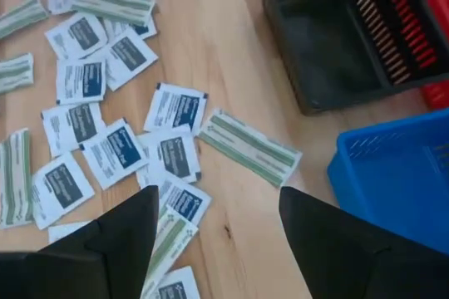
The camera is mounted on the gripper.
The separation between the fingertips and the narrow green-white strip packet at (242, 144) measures 13.9 centimeters.
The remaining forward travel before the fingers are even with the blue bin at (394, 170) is 11.0 centimeters.
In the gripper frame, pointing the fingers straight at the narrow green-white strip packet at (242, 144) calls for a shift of 3.2 centimeters to the right and 2.5 centimeters down.
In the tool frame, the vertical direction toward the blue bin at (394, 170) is down.
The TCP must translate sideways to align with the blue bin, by 15.9 centimeters to the right.
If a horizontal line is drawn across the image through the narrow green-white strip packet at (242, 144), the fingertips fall below it.
